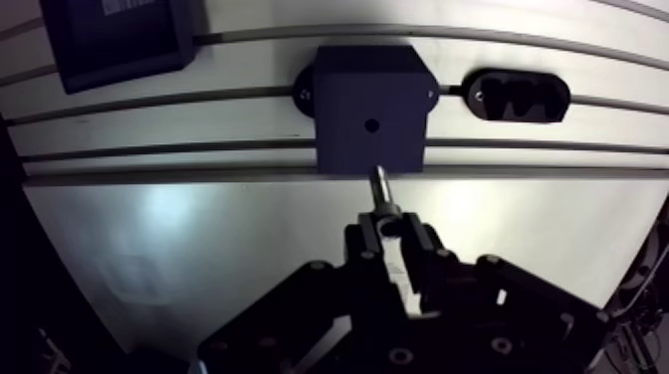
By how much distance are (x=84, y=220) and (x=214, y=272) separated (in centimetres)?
17.2

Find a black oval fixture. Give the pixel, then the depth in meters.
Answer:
(517, 97), 0.262 meters

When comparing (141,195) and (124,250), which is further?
(124,250)

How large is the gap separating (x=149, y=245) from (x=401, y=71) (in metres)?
0.334

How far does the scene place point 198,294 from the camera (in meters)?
0.453

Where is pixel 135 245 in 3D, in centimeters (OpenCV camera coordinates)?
(-21.5, 6.4, 40.7)

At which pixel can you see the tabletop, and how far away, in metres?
(199, 249), 0.404 metres

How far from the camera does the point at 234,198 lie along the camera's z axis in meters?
0.360

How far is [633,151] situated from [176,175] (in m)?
0.490

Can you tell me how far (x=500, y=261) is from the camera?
129mm

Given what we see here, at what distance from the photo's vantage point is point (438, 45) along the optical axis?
0.276m

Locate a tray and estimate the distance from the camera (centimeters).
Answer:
(119, 41), 27.4 centimeters

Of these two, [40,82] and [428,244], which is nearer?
[428,244]

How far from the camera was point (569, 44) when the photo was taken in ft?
0.871

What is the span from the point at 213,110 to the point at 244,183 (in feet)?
0.241

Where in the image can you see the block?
(370, 103)

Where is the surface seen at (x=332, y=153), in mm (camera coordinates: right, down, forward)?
(8, -25, 260)

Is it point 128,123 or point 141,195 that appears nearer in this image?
point 128,123

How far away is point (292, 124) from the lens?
1.064 feet

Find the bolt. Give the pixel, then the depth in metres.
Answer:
(381, 189), 0.191 metres

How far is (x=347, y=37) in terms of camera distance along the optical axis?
0.912 feet

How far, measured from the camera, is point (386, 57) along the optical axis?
0.252m
